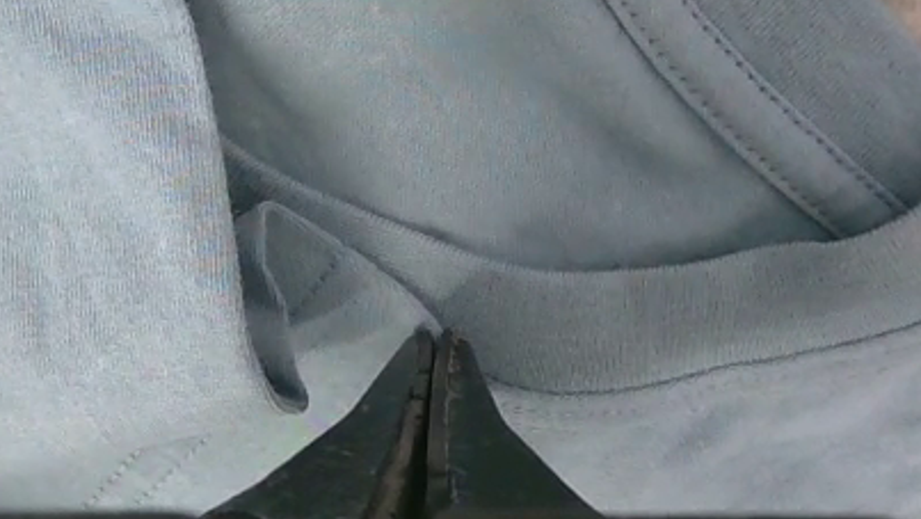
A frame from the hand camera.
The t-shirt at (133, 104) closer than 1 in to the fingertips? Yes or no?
no
